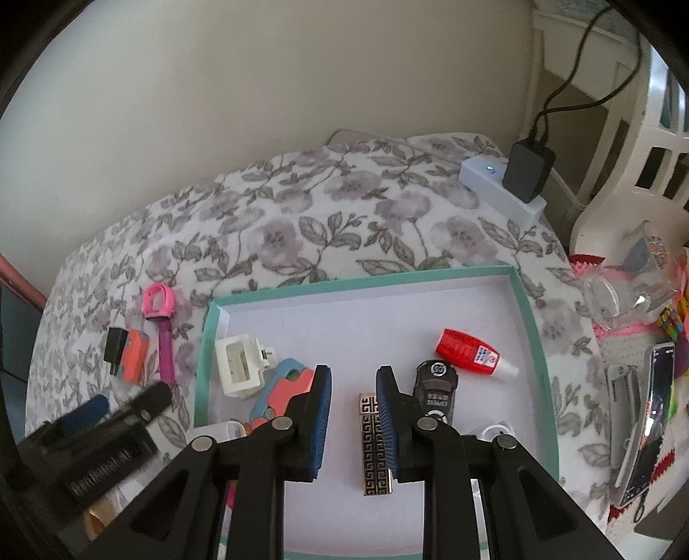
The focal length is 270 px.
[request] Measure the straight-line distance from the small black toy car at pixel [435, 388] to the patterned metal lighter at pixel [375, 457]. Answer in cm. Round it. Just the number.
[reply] 7
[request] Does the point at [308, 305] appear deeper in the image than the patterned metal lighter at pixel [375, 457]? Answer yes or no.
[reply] Yes.
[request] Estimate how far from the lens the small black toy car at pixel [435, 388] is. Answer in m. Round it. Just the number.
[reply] 0.18
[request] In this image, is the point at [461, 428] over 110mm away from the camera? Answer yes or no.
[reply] Yes.
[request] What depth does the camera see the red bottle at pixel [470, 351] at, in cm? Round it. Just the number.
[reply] 19
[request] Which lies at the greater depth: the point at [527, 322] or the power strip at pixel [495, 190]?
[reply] power strip at pixel [495, 190]
